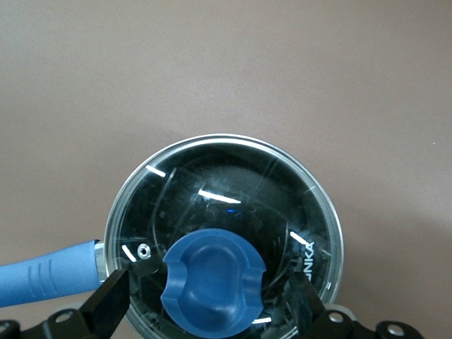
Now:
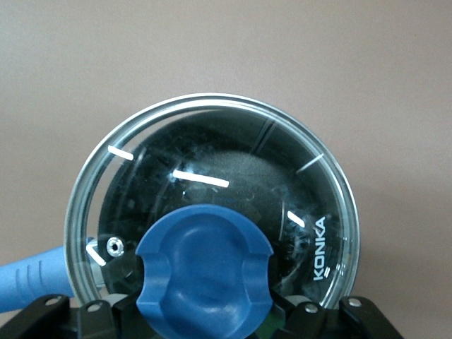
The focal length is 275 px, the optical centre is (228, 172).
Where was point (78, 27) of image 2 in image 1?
[89, 38]
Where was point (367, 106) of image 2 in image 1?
[354, 130]
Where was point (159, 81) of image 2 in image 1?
[163, 95]
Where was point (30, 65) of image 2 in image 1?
[42, 71]
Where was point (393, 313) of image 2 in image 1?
[365, 318]
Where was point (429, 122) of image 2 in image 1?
[407, 148]
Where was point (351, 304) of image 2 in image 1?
on the gripper
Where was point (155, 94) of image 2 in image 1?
[159, 106]
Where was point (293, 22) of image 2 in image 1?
[291, 48]
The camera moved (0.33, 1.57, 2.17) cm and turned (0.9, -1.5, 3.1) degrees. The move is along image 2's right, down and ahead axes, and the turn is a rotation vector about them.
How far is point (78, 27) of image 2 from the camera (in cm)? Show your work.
Match in image 1: (89, 38)
Lens distortion: small
With the camera's turn undone = (89, 38) rotated by (-0.9, 1.5, -3.1) degrees = (92, 52)
Disparity in y = 52 - 27 = 25 px
Pixels from centre = 52 - 172 = -120 px
Depth = (focal length * move down - pixels from centre * move ahead) / disparity = (275 * 1.57 - (-120) * 2.17) / 25 = (431.75 - (-260.4)) / 25 = 692.15 / 25 = 27.7 cm
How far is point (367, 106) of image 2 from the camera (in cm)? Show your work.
Match in image 1: (354, 130)
Lens distortion: small
With the camera's turn undone = (354, 130) rotated by (-0.9, 1.5, -3.1) degrees = (360, 127)
Disparity in y = 127 - 106 = 21 px
Pixels from centre = 127 - 172 = -45 px
Depth = (focal length * move down - pixels from centre * move ahead) / disparity = (275 * 1.57 - (-45) * 2.17) / 21 = (431.75 - (-97.65)) / 21 = 529.4 / 21 = 25.2 cm
